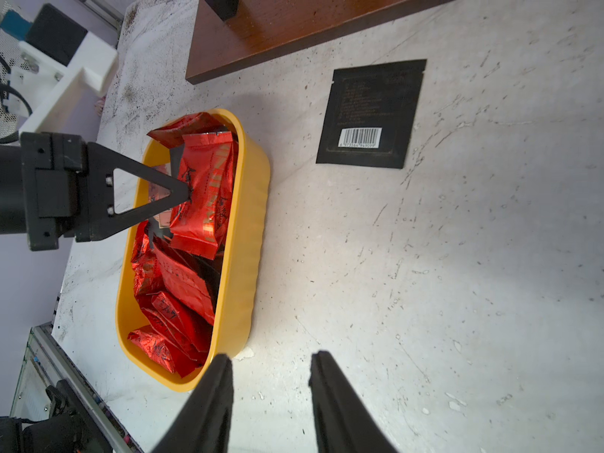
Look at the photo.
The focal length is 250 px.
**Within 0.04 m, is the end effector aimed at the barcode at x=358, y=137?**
no

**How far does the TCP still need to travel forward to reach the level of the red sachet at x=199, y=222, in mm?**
132 mm more.

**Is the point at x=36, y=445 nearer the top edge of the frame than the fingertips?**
No.

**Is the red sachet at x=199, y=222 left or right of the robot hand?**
Confirmed: left.

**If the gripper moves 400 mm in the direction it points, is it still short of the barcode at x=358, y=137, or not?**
no

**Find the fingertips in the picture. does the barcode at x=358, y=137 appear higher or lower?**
The barcode at x=358, y=137 is higher in the picture.

